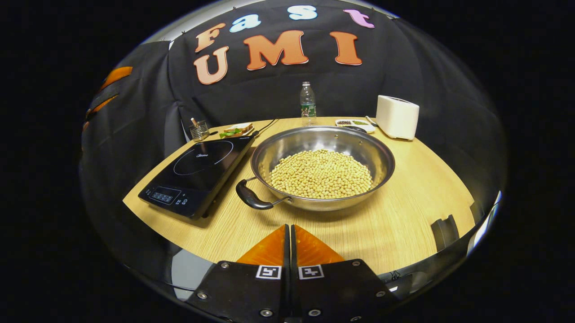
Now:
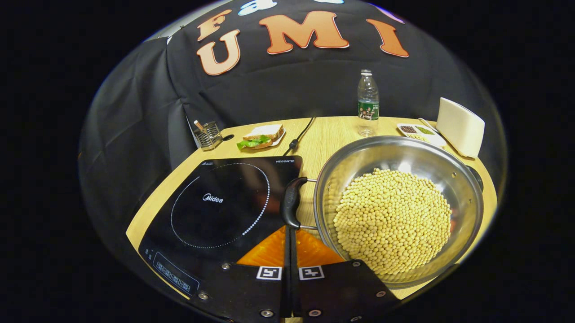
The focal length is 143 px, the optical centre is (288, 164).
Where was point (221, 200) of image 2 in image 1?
[206, 155]
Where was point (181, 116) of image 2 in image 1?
[176, 117]
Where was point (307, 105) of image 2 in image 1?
[273, 110]
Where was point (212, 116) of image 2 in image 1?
[202, 118]
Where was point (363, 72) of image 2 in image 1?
[303, 84]
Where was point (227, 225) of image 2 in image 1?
[208, 162]
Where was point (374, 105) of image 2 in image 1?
[310, 106]
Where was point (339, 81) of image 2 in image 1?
[299, 91]
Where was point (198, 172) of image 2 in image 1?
[193, 147]
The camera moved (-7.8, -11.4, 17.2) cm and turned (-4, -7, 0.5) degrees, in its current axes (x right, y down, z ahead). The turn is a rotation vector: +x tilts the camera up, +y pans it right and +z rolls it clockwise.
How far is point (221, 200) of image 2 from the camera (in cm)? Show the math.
Match in image 1: (206, 155)
Lens distortion: too large to triangulate
Depth: about 19.4 cm
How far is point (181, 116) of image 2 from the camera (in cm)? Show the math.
Match in image 1: (176, 117)
Lens distortion: too large to triangulate
Depth: about 62.1 cm
